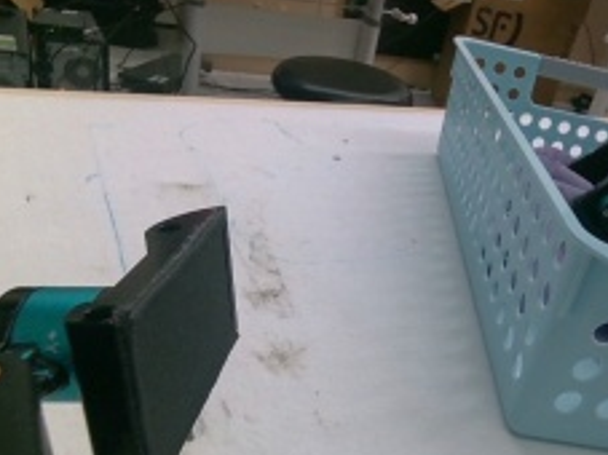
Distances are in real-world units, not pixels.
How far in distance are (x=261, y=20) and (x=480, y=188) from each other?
5.660 feet

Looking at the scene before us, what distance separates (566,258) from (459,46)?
0.246 m

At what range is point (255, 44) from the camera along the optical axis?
6.231 feet

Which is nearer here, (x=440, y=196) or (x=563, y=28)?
(x=440, y=196)

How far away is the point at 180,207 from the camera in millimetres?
305

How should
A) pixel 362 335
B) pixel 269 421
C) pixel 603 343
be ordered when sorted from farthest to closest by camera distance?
pixel 362 335
pixel 269 421
pixel 603 343

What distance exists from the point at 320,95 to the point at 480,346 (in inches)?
39.91

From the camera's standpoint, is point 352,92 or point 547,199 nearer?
point 547,199

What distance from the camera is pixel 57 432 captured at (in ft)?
0.597

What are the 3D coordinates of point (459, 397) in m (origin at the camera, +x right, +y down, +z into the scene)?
(0.058, 0.064, 0.211)

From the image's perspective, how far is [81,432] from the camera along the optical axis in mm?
182

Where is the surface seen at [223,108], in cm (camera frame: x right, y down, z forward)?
(-5.6, -8.6, 43.4)

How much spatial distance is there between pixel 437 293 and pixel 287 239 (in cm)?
7.8

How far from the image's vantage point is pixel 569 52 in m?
2.518

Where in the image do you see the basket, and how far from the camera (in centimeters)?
(547,250), 17.7 centimeters

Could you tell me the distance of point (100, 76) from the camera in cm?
159.8

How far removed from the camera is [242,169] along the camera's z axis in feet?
1.155

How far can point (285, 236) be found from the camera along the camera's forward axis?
0.963 feet
